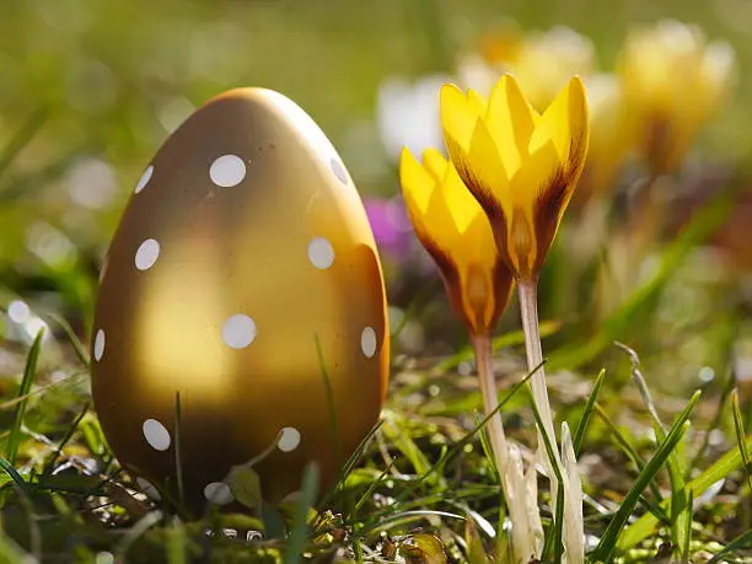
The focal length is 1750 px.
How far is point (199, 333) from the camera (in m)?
0.252
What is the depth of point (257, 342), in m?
0.252
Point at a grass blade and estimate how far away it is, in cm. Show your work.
Pixel: (675, 462)
Endpoints: (628, 347), (687, 543)
Apparent size = √((687 - 628)² + (543 - 347)²) = 205 px
Actual size ≈ 3.0 cm
Distance from the camera = focal length · actual size / apparent size = 1750 · 3.0 / 205 = 25.6 cm
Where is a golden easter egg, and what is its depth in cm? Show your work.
Pixel: (238, 309)
Endpoints: (220, 504), (261, 91)
Apparent size = √((261 - 220)² + (504 - 91)²) = 415 px
Actual size ≈ 6.1 cm
Distance from the camera = focal length · actual size / apparent size = 1750 · 6.1 / 415 = 25.7 cm
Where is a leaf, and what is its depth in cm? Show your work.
Pixel: (653, 284)
Endpoints: (554, 370), (744, 181)
Apparent size = √((744 - 554)² + (370 - 181)²) = 268 px
Actual size ≈ 5.4 cm
Distance from the camera = focal length · actual size / apparent size = 1750 · 5.4 / 268 = 35.3 cm
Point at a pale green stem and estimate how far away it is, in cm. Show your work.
Pixel: (537, 358)
Endpoints: (525, 282), (554, 478)
Apparent size = √((554 - 525)² + (478 - 282)²) = 198 px
Actual size ≈ 2.8 cm
Distance from the camera = focal length · actual size / apparent size = 1750 · 2.8 / 198 = 24.7 cm
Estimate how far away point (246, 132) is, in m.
0.264
